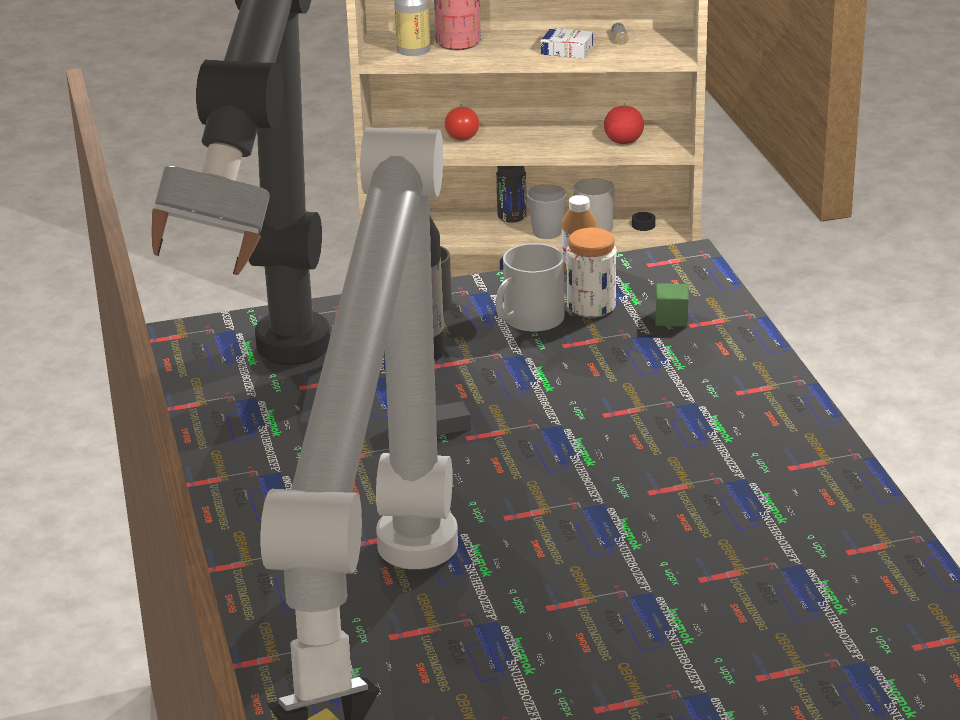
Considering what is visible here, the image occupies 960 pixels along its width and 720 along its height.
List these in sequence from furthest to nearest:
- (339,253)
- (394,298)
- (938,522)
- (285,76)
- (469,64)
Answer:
(339,253)
(469,64)
(938,522)
(285,76)
(394,298)

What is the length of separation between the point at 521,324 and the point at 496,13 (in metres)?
1.287

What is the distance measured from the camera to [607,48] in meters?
4.101

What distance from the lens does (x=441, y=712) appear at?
92.59 inches

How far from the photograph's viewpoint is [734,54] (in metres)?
5.135

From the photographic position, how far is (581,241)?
3040mm

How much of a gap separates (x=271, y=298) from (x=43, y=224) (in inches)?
79.50

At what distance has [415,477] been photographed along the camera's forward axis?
252.9cm

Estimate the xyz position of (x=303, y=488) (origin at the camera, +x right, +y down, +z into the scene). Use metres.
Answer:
(-0.166, 0.121, 2.001)

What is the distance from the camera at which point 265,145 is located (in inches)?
112.79

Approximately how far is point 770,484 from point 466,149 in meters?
1.632

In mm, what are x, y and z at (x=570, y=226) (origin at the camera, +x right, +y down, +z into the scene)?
(134, -198, 3154)

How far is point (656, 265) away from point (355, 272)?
107.7 centimetres

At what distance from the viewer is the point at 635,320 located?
307.3 centimetres

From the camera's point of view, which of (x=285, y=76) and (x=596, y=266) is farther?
(x=596, y=266)

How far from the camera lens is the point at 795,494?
2690 mm
